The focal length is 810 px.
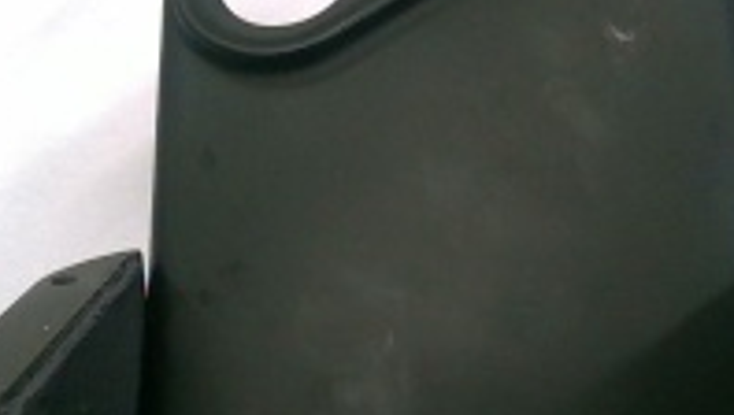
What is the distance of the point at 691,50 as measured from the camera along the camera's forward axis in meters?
0.10

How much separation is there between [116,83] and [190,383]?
4.26 inches

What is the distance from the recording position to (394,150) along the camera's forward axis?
0.10 meters

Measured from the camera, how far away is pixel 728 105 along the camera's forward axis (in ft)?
0.33

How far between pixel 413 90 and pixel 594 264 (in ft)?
0.10

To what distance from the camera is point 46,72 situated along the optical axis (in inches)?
7.26

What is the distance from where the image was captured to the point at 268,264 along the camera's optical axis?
0.323 ft

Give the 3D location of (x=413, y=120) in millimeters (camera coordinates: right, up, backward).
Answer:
(6, 11, -103)

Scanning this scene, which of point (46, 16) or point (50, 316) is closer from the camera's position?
point (50, 316)

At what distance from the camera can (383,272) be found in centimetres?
9.7

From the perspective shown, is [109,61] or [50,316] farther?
[109,61]

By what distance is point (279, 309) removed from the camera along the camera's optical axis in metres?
0.10

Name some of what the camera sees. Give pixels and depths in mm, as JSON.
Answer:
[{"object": "black phone case", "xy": [465, 327], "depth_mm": 94}]

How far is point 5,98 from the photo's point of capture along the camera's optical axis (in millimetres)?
181

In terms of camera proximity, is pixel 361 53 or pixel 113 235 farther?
pixel 113 235

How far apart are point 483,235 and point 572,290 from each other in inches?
0.49

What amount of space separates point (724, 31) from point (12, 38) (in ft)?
0.50

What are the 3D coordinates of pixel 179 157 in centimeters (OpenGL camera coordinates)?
(-2.4, 0.6, -10.5)
